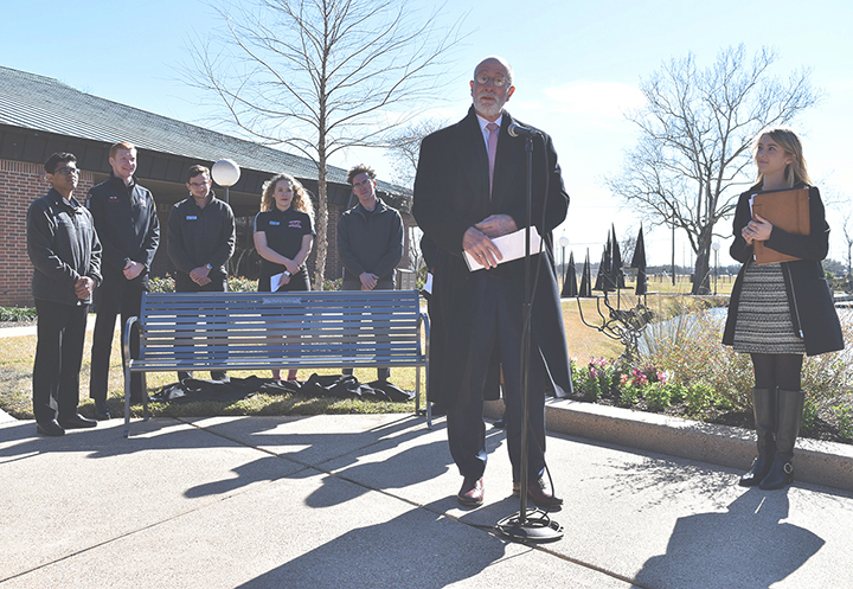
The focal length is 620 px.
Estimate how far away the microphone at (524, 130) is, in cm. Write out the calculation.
Edge pixels: (508, 127), (541, 137)
Real span across the view ~ 14.5 cm
Apparent span = sqrt((541 - 508)**2 + (137 - 127)**2) = 34 px
Depth = focal length * real span / apparent span = 620 * 14.5 / 34 = 264.4 cm
